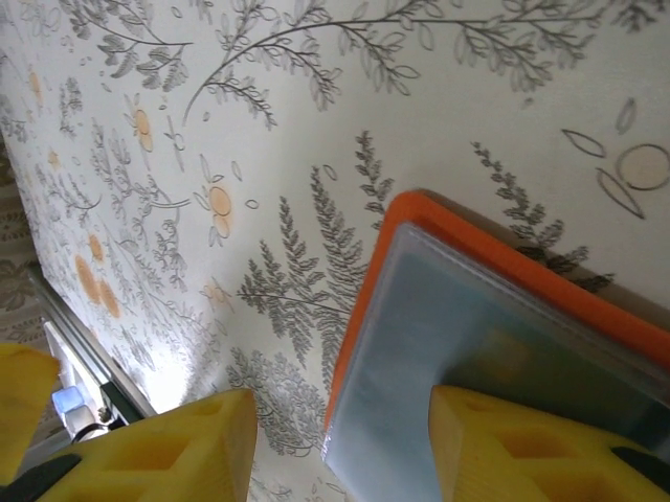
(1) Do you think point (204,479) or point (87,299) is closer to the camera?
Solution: point (204,479)
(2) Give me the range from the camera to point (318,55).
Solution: Around 0.100 m.
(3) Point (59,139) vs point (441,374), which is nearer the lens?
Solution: Point (441,374) sits closer.
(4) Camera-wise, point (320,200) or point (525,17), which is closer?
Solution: Point (525,17) is closest.
